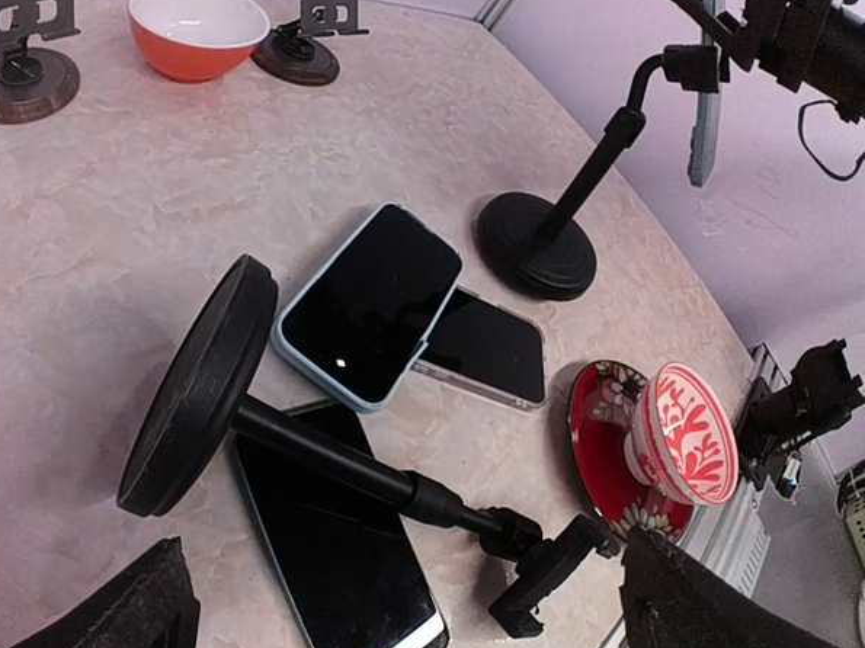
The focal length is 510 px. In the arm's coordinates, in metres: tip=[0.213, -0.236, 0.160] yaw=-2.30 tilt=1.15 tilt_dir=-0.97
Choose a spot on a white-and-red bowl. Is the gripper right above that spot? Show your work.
White-and-red bowl: pixel (701, 445)
Where the gripper would land: (249, 603)
Gap right in the image ≈ 0.338 m
Gap up in the image ≈ 0.112 m
Image right, in the arm's axes = (cos(yaw), sin(yaw)) = (cos(-2.30), sin(-2.30)) = (-0.666, -0.746)
Image up, in the arm's axes = (-sin(yaw), cos(yaw)) = (0.746, -0.666)
Move = gap right × image right + gap up × image up = 0.338 × (-0.666, -0.746) + 0.112 × (0.746, -0.666) = (-0.142, -0.327) m
Goal = tip + move = (0.213, -0.236) + (-0.142, -0.327) = (0.071, -0.563) m
Length of the move = √((-0.142)² + (-0.327)²) = 0.357 m
Lined up (within 0.02 m)? 0.357 ≥ 0.02, so no
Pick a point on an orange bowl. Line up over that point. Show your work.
Orange bowl: pixel (198, 31)
Where the gripper would land: (249, 603)
Gap right in the image ≈ -0.128 m
Gap up in the image ≈ 0.405 m
Image right, in the arm's axes = (cos(yaw), sin(yaw)) = (cos(-2.30), sin(-2.30)) = (-0.666, -0.746)
Image up, in the arm's axes = (-sin(yaw), cos(yaw)) = (0.746, -0.666)
Move = gap right × image right + gap up × image up = -0.128 × (-0.666, -0.746) + 0.405 × (0.746, -0.666) = (0.387, -0.174) m
Goal = tip + move = (0.213, -0.236) + (0.387, -0.174) = (0.600, -0.410) m
Length of the move = √(0.387² + (-0.174)²) = 0.424 m
Lined up already (within 0.02 m)? 0.424 ≥ 0.02, so no
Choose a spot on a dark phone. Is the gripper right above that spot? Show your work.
Dark phone: pixel (359, 323)
Where the gripper would land: (249, 603)
Gap right in the image ≈ 0.041 m
Gap up in the image ≈ 0.154 m
Image right, in the arm's axes = (cos(yaw), sin(yaw)) = (cos(-2.30), sin(-2.30)) = (-0.666, -0.746)
Image up, in the arm's axes = (-sin(yaw), cos(yaw)) = (0.746, -0.666)
Move = gap right × image right + gap up × image up = 0.041 × (-0.666, -0.746) + 0.154 × (0.746, -0.666) = (0.088, -0.133) m
Goal = tip + move = (0.213, -0.236) + (0.088, -0.133) = (0.301, -0.369) m
Length of the move = √(0.088² + (-0.133)²) = 0.159 m
Lined up (within 0.02 m)? 0.159 ≥ 0.02, so no
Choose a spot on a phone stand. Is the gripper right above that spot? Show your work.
Phone stand: pixel (204, 403)
Where the gripper would land: (249, 603)
Gap right in the image ≈ -0.040 m
Gap up in the image ≈ 0.050 m
Image right, in the arm's axes = (cos(yaw), sin(yaw)) = (cos(-2.30), sin(-2.30)) = (-0.666, -0.746)
Image up, in the arm's axes = (-sin(yaw), cos(yaw)) = (0.746, -0.666)
Move = gap right × image right + gap up × image up = -0.040 × (-0.666, -0.746) + 0.050 × (0.746, -0.666) = (0.064, -0.003) m
Goal = tip + move = (0.213, -0.236) + (0.064, -0.003) = (0.277, -0.239) m
Length of the move = √(0.064² + (-0.003)²) = 0.064 m
Lined up (within 0.02 m)? 0.064 ≥ 0.02, so no
